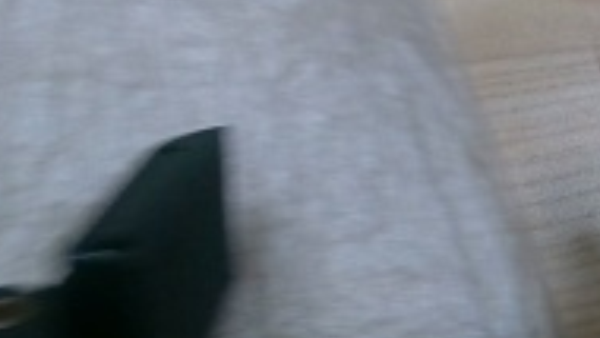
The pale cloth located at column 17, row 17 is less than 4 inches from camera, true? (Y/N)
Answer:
N.
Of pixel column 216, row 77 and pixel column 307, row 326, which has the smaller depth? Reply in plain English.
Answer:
Pixel column 307, row 326, it seems.
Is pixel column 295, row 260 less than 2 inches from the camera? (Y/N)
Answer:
N.
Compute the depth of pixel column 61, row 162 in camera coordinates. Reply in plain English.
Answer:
4.7 inches or so.
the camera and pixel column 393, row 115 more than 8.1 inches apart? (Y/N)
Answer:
N.
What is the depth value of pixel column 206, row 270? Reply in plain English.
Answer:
It's about 3.3 inches away.
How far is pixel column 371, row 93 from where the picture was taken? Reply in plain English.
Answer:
Roughly 4.7 inches from the viewpoint.
